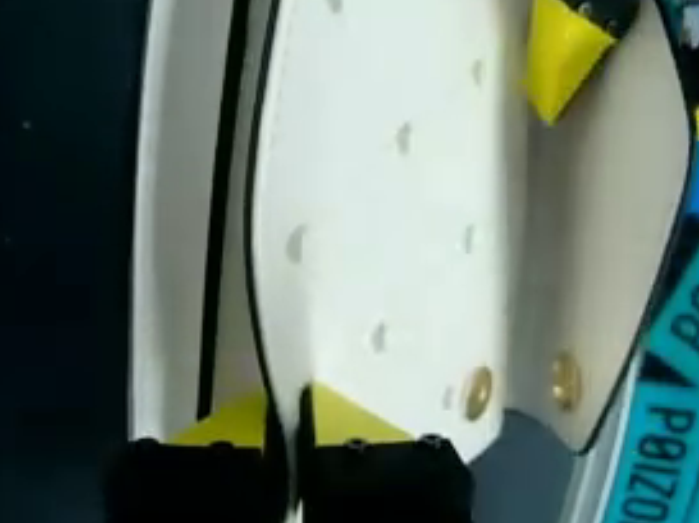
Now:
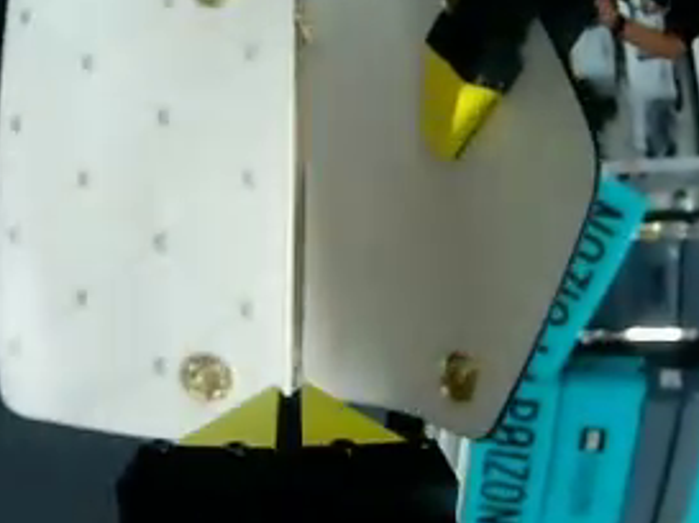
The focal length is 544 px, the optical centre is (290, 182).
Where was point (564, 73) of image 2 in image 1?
moved
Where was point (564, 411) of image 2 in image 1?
out of view
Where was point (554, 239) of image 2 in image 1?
moved
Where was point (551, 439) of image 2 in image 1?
out of view
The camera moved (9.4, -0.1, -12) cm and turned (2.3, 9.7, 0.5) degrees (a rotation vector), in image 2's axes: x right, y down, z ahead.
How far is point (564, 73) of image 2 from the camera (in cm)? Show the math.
Match in image 1: it moved, so can't triangulate
Depth ≈ 16.3 cm
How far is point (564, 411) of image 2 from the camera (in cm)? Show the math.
Match in image 1: out of view, so can't triangulate
Depth ≈ 80.1 cm
